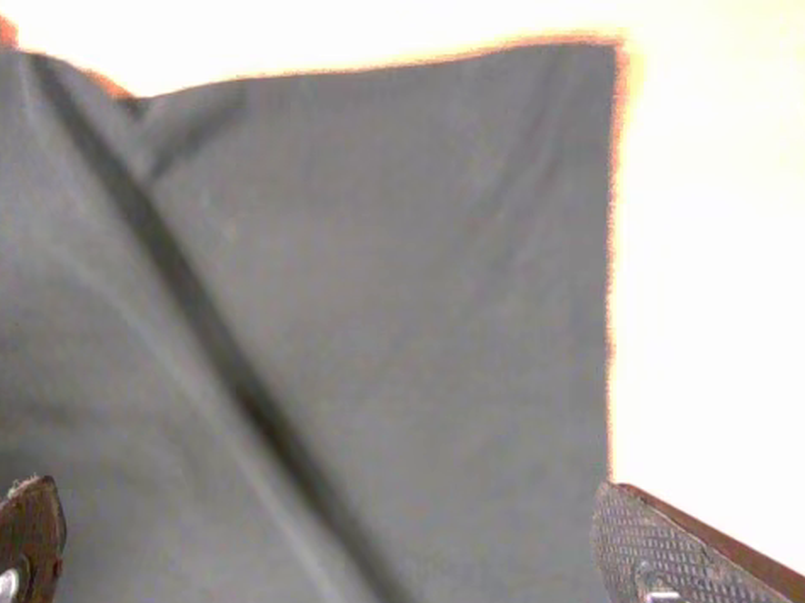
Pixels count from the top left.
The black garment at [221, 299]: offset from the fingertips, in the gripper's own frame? You'd move 6.1cm left, 4.3cm down and 18.4cm forward.
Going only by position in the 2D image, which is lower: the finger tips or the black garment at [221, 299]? The finger tips are lower in the 2D image.
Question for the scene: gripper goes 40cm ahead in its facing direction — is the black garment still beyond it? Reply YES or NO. NO
